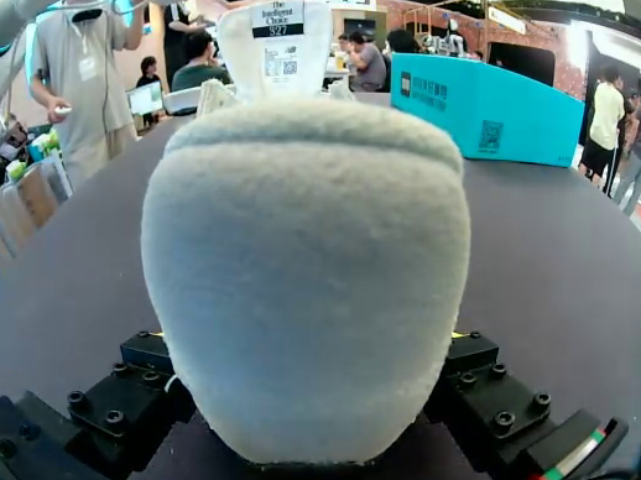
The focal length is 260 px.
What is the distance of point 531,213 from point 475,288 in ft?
0.497

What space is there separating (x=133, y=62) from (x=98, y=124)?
320.1 centimetres

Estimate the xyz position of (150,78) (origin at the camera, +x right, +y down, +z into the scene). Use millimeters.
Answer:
(-2059, -1940, 2205)

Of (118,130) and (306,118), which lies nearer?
(306,118)

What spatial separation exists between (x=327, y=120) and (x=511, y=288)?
17.9 cm

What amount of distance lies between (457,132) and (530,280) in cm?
26.4

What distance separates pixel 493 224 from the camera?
0.662ft

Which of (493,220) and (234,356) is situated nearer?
(234,356)

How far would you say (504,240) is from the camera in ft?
0.606

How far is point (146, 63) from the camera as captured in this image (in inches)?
82.16

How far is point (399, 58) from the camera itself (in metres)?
0.465

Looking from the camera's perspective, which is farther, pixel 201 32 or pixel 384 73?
pixel 384 73

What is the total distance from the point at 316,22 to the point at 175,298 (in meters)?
0.167

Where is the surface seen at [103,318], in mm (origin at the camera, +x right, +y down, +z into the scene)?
(-154, 59, 132)

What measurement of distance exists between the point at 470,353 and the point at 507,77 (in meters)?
0.364

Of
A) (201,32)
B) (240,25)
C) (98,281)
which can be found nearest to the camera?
(240,25)

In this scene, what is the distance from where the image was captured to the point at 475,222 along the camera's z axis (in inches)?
8.12

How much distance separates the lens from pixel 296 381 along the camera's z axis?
0.152ft

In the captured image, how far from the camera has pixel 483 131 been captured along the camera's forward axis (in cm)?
28.7

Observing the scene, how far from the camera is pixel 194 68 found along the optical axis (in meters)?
1.321

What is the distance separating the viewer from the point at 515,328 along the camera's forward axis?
0.123 metres

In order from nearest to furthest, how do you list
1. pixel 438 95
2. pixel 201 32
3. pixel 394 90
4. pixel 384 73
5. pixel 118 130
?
1. pixel 438 95
2. pixel 394 90
3. pixel 118 130
4. pixel 201 32
5. pixel 384 73

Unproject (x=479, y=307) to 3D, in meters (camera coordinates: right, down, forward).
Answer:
(0.101, 0.044, 0.140)
